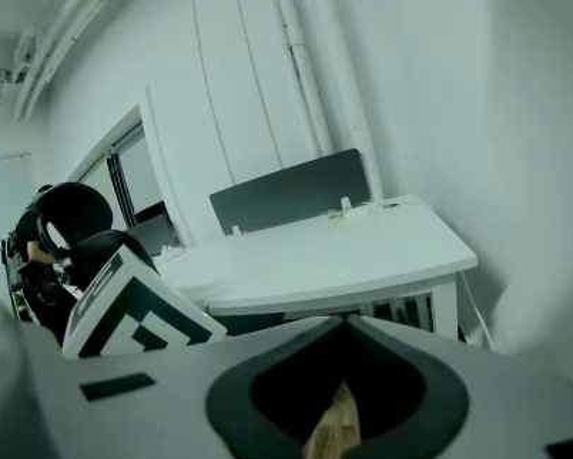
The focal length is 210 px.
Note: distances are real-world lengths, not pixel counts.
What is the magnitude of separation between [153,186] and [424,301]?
6.653 ft

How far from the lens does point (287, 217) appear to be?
40.51 inches

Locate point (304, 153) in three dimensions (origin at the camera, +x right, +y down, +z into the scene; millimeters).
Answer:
(75, -366, 1011)

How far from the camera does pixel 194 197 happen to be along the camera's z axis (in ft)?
4.313

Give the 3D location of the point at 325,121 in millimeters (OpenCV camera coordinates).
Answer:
(155, -478, 885)

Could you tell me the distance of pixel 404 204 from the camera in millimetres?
708

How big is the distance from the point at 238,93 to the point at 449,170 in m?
1.047

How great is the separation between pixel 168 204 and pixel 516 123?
163.4 centimetres

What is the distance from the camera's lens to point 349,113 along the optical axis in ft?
2.629

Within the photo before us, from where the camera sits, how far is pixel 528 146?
193 mm

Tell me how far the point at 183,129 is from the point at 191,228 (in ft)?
1.954

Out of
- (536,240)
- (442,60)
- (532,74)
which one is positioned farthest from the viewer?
(442,60)

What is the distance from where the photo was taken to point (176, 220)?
1.399 meters

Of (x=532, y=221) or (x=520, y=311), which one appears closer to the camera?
(x=532, y=221)

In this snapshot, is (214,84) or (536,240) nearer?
(536,240)

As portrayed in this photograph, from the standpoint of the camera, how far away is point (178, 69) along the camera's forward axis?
1093mm

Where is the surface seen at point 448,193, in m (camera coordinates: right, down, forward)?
(0.574, -0.130, 0.627)

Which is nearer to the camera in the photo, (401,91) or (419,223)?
(419,223)

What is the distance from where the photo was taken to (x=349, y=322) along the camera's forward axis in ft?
0.312

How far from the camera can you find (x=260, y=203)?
1.052 m

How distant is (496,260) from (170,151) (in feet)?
5.359

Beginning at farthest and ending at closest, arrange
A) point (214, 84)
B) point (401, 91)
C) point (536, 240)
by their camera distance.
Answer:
point (214, 84)
point (401, 91)
point (536, 240)

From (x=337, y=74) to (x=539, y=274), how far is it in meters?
0.975
